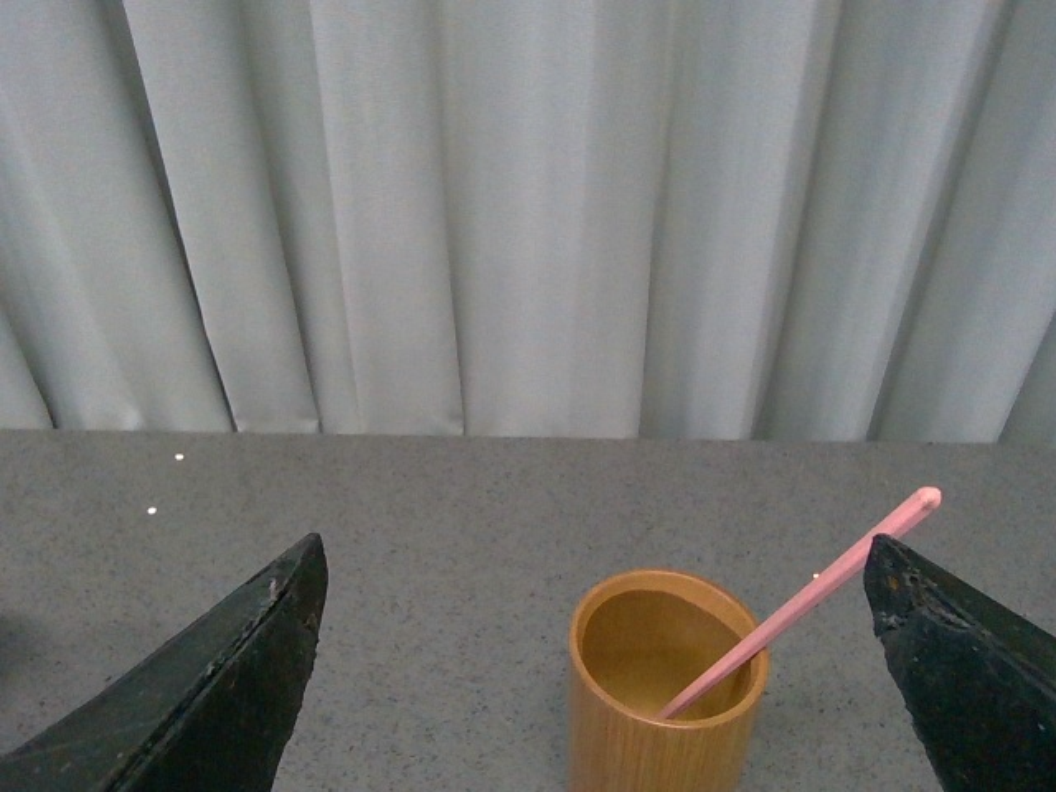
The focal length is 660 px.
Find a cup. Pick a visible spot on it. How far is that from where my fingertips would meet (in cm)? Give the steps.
Where the fingertips would meet: pixel (580, 552), depth ≈ 10.0 cm
Cup: pixel (650, 627), depth ≈ 31.9 cm
Forward = object depth - fingertip depth = 31.9 - 10.0 = 21.9 cm
Right of the fingertips ≈ 5.2 cm
Down from the fingertips ≈ 8.6 cm
Total distance = √(forward² + right² + down²) = √(21.9² + 5.2² + 8.6²) = 24.1 cm
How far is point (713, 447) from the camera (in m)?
0.62
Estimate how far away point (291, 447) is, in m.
0.61
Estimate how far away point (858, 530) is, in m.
0.52
